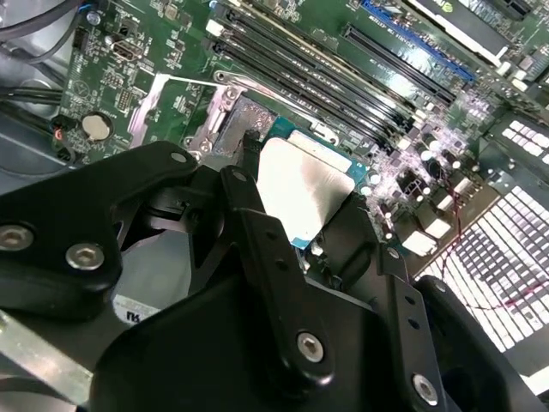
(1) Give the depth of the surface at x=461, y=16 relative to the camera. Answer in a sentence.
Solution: From the viewpoint of this photo, the surface at x=461, y=16 is 15.4 cm away.
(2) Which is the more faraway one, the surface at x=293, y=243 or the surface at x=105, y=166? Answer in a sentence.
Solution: Of the surface at x=293, y=243 and the surface at x=105, y=166, the one sitting further away is the surface at x=293, y=243.
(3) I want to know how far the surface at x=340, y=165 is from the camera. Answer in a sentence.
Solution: The surface at x=340, y=165 is at a depth of 14.1 cm.
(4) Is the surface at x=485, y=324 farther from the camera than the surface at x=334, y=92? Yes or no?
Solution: no
